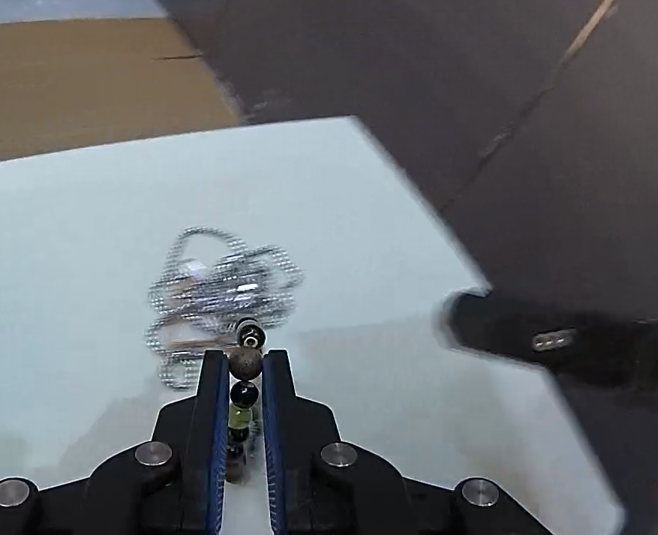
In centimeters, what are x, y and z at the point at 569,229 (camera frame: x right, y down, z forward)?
(33.1, -4.6, 56.8)

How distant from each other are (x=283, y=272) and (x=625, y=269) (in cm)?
50.5

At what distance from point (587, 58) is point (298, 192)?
0.473 m

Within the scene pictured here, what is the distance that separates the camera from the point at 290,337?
21.2 centimetres

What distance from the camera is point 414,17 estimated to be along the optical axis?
2.131 ft

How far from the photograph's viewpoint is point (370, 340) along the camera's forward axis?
0.764 feet

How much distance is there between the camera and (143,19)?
111.7cm

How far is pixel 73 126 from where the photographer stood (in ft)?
2.551

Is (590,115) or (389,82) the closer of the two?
(590,115)

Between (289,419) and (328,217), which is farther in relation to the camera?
(328,217)

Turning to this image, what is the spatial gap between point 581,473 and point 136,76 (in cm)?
109.6

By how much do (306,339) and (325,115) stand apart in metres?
0.703

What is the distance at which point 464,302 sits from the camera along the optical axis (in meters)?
0.142

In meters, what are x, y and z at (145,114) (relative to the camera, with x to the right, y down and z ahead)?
(-0.384, -0.328, 0.890)

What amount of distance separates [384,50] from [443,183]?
0.241m

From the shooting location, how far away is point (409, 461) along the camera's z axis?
0.203 metres

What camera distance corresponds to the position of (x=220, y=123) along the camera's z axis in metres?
0.980

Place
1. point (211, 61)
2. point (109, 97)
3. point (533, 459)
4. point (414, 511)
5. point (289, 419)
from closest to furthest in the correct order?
point (414, 511) < point (289, 419) < point (533, 459) < point (109, 97) < point (211, 61)

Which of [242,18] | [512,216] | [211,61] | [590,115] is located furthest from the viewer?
[211,61]

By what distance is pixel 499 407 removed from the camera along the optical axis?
0.248 metres

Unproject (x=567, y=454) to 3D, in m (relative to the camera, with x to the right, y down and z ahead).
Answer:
(0.160, 0.120, 0.255)

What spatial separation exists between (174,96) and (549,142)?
2.623ft
